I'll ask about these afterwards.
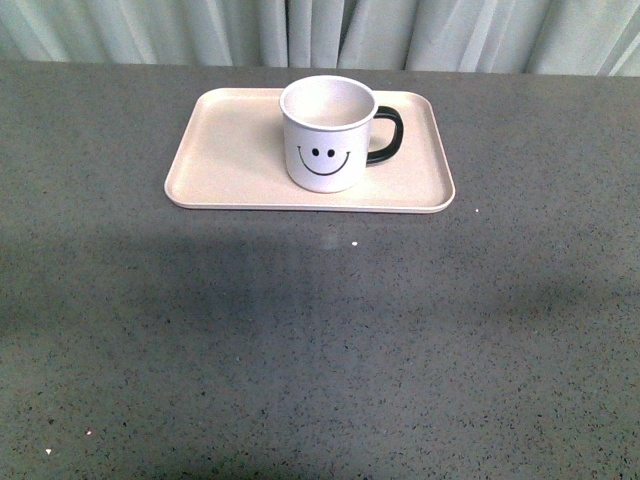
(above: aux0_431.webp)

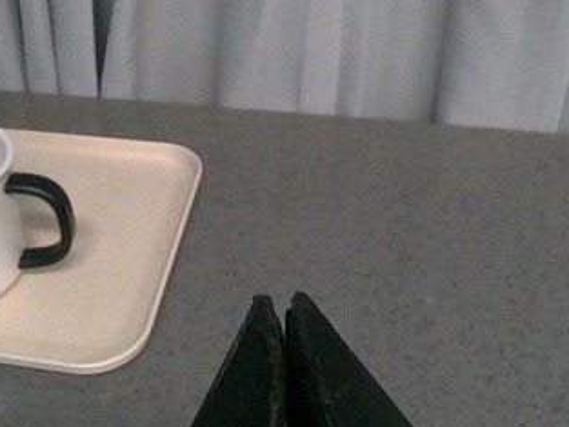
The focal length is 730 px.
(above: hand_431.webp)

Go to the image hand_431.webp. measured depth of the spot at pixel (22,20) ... 60 centimetres
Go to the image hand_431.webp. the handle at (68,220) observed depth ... 40 centimetres
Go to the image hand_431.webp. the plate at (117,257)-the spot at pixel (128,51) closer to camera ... the plate at (117,257)
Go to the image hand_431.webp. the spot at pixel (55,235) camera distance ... 47 centimetres
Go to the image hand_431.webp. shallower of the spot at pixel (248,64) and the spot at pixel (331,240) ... the spot at pixel (331,240)
